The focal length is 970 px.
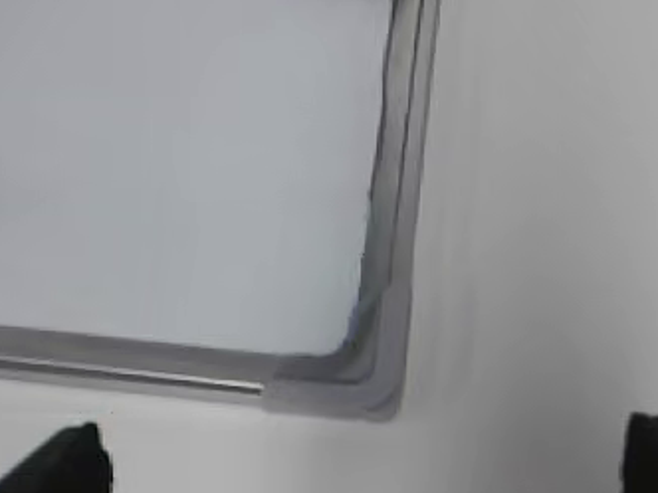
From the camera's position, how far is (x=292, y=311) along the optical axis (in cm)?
35.0

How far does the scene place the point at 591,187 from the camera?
370 millimetres

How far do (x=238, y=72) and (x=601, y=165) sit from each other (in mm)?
147

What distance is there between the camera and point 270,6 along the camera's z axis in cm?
40.5

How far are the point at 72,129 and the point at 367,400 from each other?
0.161m

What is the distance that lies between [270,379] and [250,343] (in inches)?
0.67

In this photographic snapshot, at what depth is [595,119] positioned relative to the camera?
0.382 meters

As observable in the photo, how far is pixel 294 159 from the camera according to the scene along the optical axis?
374 mm

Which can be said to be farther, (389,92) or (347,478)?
(389,92)

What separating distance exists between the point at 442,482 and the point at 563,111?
0.506 ft

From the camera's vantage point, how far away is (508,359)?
34.6 centimetres

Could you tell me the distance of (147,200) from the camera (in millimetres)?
374

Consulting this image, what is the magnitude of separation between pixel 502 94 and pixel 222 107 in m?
0.111

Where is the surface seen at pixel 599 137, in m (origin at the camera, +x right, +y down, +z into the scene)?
(0.106, -0.043, 0.378)

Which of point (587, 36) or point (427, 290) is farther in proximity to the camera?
point (587, 36)

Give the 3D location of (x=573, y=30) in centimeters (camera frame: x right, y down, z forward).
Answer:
(10.0, -8.8, 39.8)

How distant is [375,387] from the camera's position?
1.082 feet

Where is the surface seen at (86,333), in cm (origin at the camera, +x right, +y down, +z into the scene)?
(-8.7, 3.2, 35.4)

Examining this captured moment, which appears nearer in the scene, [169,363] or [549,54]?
[169,363]

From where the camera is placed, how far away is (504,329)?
0.351 meters

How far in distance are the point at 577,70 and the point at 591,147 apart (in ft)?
0.116
